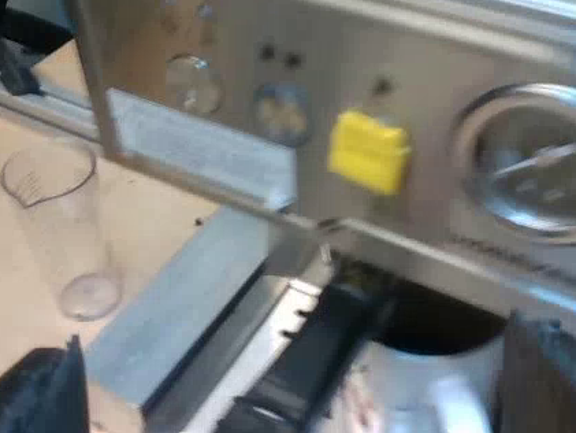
Query: Say whether the stainless espresso machine seen at (412, 44) sits closer to the lens than the white ceramic mug seen at (419, 414) does.
[A] Yes
[B] No
Result: A
Query: How far does the camera sit from the point at (472, 228)?
[A] 42.1 centimeters
[B] 135.2 centimeters
[C] 75.5 centimeters
[D] 23.5 centimeters
Result: D
Query: the depth at the point at (480, 151)?
[A] 21.7 centimeters
[B] 10.8 centimeters
Result: A
Query: How far back from the lens is the point at (397, 414)?
[A] 63.6 centimeters
[B] 112.8 centimeters
[C] 35.9 centimeters
[D] 20.2 centimeters
Result: C
Query: What's the length of the vector from the stainless espresso machine seen at (412, 44) to the white ceramic mug seen at (419, 414)?
[A] 35.4 centimeters
[B] 10.9 centimeters
[C] 19.6 centimeters
Result: C
Query: Compute the depth of the point at (385, 318) in camera coordinates.
[A] 51.9 centimeters
[B] 17.8 centimeters
[C] 30.4 centimeters
Result: C
